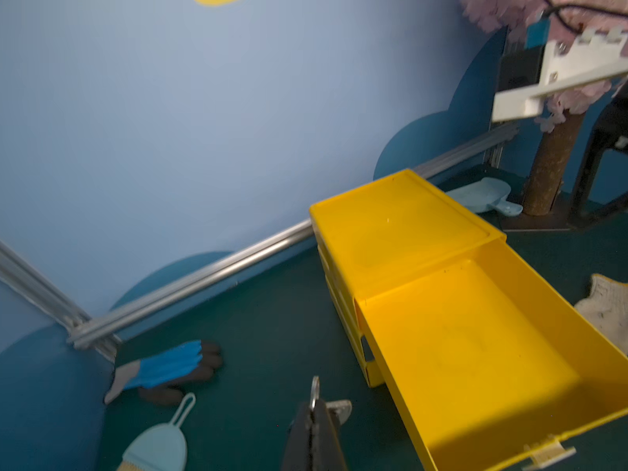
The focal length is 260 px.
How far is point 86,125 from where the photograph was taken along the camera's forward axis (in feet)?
1.406

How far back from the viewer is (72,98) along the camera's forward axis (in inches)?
16.01

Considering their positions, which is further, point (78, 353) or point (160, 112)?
point (78, 353)

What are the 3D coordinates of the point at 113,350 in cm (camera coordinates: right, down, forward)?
(-45.8, 24.6, 58.7)

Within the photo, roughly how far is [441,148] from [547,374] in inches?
24.16

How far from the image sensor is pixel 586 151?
20.1 centimetres

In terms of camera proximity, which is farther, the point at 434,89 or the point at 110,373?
the point at 434,89

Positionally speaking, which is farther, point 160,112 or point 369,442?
point 160,112

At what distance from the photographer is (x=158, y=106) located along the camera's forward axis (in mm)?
454

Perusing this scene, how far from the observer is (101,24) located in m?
0.383

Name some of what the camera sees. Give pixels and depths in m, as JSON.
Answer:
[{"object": "pale blue scoop", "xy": [482, 194], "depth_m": 0.656}]

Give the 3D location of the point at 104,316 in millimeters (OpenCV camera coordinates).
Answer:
(-454, 165, 561)

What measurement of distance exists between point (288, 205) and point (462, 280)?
0.420 metres

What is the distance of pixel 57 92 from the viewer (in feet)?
1.305

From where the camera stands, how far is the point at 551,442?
210 millimetres

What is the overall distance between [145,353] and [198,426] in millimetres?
233

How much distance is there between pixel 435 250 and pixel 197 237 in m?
0.495

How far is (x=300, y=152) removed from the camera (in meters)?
0.598
